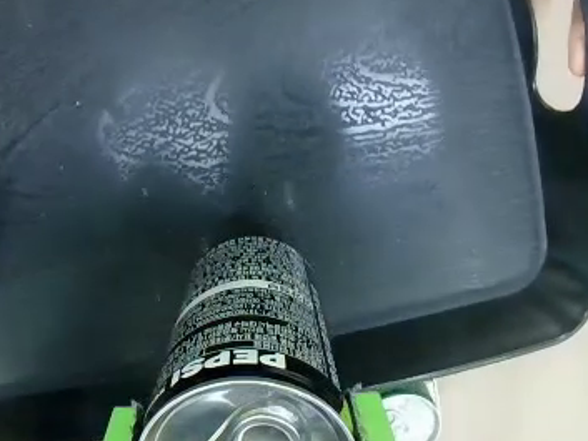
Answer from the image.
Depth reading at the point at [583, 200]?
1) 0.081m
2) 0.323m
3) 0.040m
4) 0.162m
2) 0.323m
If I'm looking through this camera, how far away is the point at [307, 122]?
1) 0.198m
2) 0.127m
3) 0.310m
3) 0.310m
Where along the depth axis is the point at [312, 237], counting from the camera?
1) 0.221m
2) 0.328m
2) 0.328m
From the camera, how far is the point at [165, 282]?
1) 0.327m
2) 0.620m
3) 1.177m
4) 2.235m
1) 0.327m
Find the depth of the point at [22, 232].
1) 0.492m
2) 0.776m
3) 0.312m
3) 0.312m
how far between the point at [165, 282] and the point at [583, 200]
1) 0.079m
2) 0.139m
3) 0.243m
3) 0.243m
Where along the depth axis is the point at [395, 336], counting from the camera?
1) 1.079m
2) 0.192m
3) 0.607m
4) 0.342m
4) 0.342m
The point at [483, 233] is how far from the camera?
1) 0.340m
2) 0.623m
1) 0.340m
